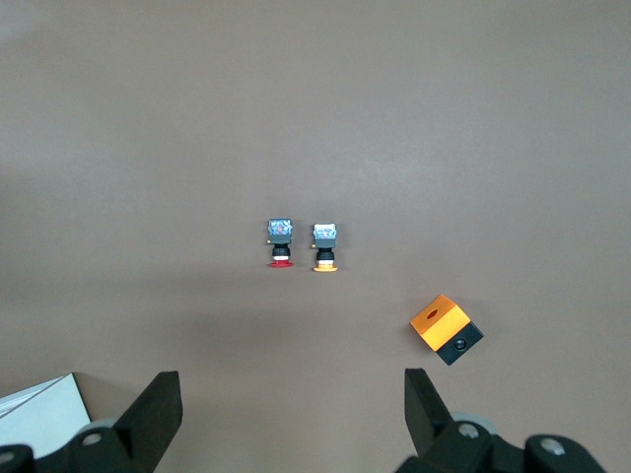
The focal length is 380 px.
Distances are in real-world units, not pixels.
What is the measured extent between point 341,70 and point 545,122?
0.34 metres

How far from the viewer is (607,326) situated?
64.2cm

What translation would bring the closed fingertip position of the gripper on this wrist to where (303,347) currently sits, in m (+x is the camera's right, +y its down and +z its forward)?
(-0.014, 0.127, 0.487)

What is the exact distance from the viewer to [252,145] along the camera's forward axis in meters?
0.62

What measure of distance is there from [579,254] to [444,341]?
0.29 meters

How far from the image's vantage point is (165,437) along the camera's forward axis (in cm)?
13.3

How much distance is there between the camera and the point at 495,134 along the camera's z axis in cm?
61.9

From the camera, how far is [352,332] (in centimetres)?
64.8

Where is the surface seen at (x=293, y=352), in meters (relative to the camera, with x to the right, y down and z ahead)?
(-0.042, 0.195, 0.651)

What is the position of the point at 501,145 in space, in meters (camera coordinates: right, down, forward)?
(0.300, -0.152, 0.620)

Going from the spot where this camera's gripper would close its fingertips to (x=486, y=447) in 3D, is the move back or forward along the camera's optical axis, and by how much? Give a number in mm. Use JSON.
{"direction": "back", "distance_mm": 66}

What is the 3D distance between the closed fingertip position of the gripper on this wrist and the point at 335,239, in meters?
0.45

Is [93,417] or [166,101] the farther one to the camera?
[93,417]

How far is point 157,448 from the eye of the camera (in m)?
0.12

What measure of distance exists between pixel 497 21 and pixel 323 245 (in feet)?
1.49

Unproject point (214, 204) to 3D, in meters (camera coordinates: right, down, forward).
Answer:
(-0.172, -0.056, 0.633)

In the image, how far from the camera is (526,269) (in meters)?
0.64

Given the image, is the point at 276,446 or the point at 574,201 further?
the point at 276,446

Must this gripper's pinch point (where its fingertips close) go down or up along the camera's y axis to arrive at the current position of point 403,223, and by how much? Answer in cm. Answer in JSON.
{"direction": "up", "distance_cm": 8.4}

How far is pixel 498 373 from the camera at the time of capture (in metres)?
0.65

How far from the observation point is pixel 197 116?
62.1 cm

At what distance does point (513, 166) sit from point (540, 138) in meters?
0.06

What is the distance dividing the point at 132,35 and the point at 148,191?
0.25 meters

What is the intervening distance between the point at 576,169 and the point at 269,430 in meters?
0.68
